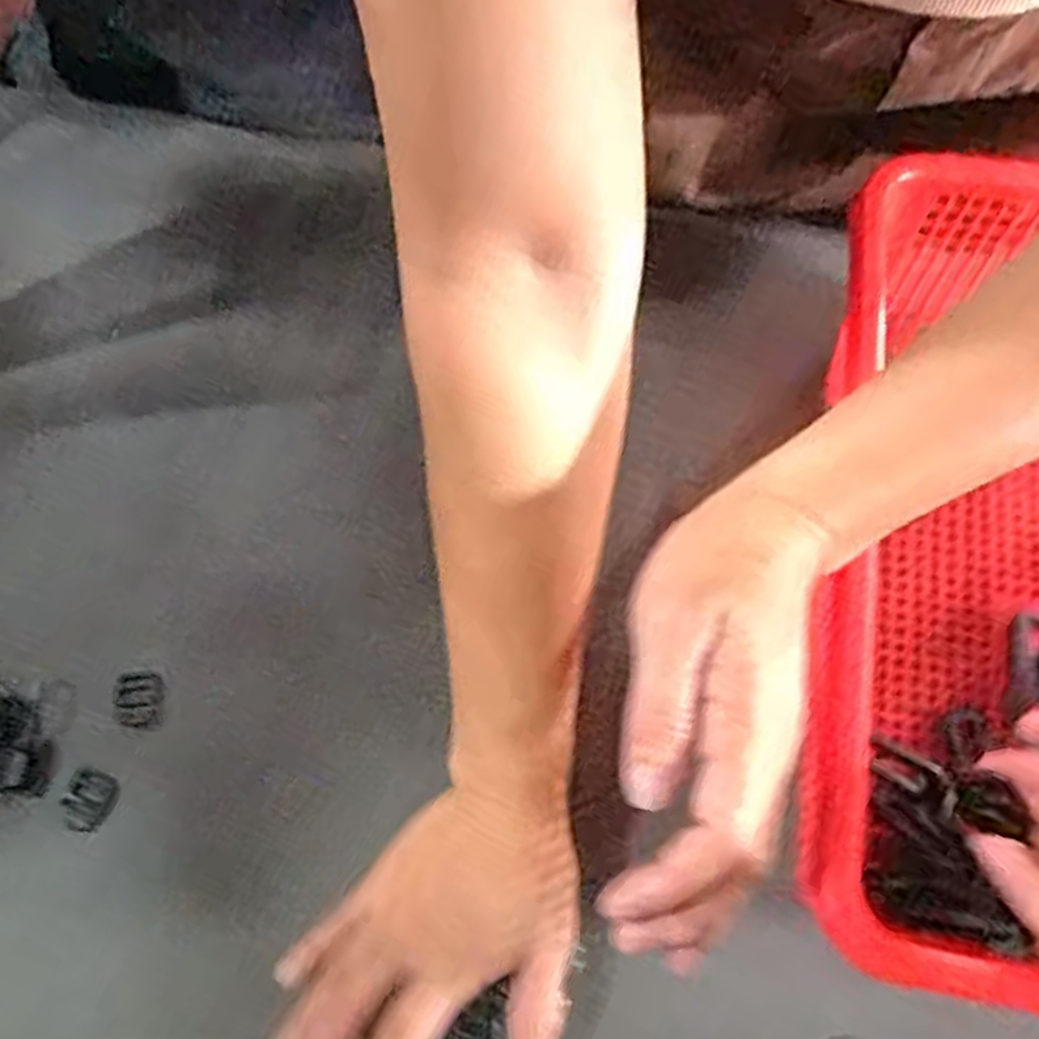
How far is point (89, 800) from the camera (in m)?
0.43
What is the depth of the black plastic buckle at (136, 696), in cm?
46.1
